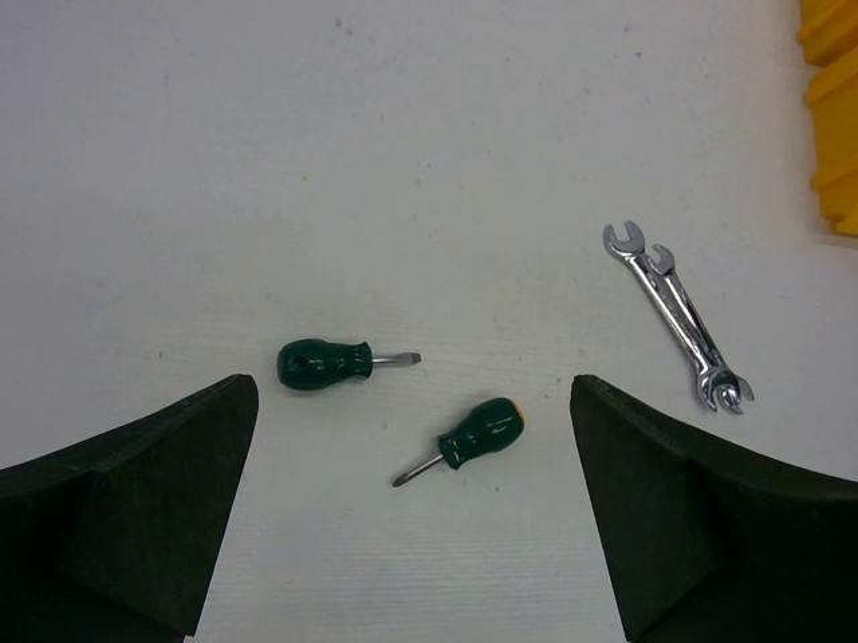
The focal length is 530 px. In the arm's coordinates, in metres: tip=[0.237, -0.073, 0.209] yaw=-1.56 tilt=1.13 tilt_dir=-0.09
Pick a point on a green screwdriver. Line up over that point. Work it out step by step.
Green screwdriver: at (311, 365)
Going straight down, the gripper lands at: (359, 426)
Offset right in the picture ≈ -0.033 m
Offset up in the picture ≈ 0.035 m
Picture right, in the arm's axes = (cos(yaw), sin(yaw)) = (cos(-1.56), sin(-1.56)) = (0.011, -1.000)
Picture up, in the arm's axes = (-sin(yaw), cos(yaw)) = (1.000, 0.011)
Move = offset right × picture right + offset up × picture up = -0.033 × (0.011, -1.000) + 0.035 × (1.000, 0.011) = (0.035, 0.033) m
New position = tip + move = (0.237, -0.073) + (0.035, 0.033) = (0.272, -0.040) m
Length of the move = √(0.035² + 0.033²) = 0.048 m
Lined up to begin with (within 0.02 m)? 0.048 ≥ 0.02, so no
